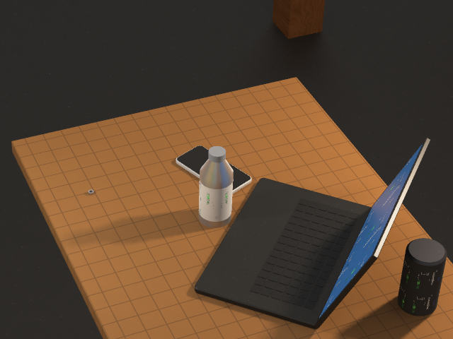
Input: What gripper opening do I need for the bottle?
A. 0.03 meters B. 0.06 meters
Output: B. 0.06 meters
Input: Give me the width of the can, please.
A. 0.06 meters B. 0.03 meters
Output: A. 0.06 meters
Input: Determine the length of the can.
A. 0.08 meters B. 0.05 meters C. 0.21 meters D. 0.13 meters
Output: D. 0.13 meters
